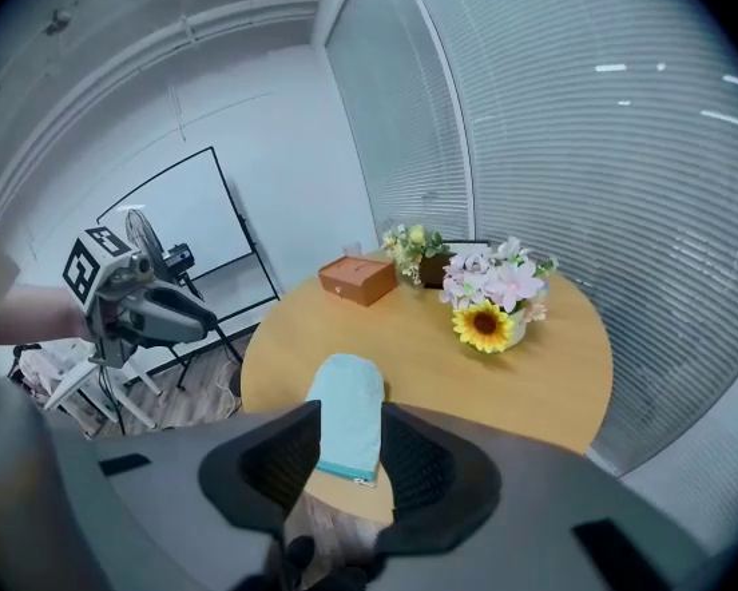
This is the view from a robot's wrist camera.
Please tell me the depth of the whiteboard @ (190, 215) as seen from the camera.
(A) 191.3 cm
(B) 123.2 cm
B
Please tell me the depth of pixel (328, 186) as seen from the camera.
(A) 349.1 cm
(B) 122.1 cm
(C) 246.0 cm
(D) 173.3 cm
D
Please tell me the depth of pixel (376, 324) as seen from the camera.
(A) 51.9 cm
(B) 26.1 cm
A
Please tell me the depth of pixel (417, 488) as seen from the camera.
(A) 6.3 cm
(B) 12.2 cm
A
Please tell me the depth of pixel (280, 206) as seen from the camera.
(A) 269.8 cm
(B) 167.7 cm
B
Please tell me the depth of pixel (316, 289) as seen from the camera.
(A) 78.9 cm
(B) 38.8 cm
A
